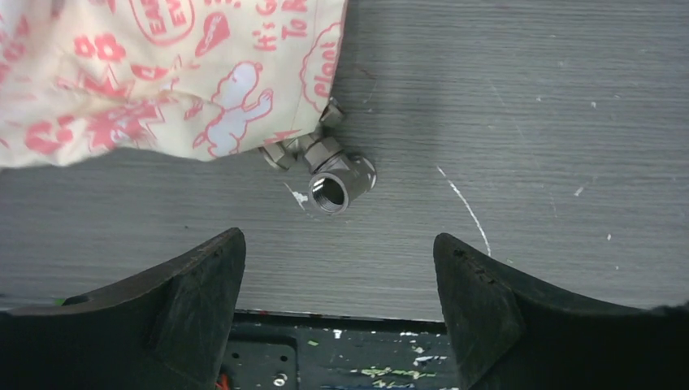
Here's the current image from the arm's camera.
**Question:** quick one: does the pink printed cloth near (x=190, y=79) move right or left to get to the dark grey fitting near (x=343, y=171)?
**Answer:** right

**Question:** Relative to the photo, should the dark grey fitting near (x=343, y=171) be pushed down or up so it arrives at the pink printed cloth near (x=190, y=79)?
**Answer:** up

